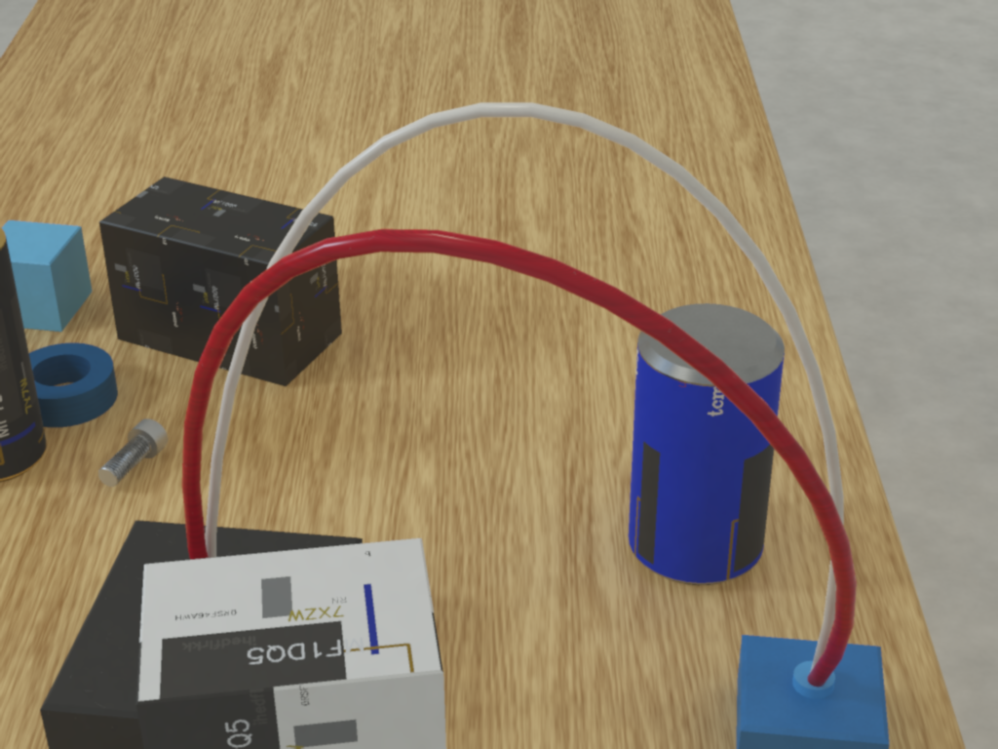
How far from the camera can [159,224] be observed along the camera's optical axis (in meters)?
0.921

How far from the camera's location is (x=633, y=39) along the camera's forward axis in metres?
1.349

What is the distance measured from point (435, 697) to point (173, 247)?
0.459 metres

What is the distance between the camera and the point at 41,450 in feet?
2.837

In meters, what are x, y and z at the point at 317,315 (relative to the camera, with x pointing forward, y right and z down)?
(0.940, -0.104, -0.034)

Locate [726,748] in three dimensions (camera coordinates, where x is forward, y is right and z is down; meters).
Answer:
(0.697, 0.097, 0.159)

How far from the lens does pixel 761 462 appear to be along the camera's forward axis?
2.467ft

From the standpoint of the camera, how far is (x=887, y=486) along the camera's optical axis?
74.75 inches

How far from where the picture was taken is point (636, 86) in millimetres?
1271

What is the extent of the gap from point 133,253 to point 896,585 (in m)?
0.453

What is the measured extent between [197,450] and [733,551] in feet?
0.893

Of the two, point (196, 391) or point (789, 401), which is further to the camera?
point (789, 401)

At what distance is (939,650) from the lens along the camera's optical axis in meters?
1.670

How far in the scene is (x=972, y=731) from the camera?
5.174 ft

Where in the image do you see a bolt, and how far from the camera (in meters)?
(134, 451), 0.856 meters

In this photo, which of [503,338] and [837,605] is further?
[503,338]

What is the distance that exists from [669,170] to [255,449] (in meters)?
0.404

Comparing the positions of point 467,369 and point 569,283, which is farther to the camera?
point 467,369
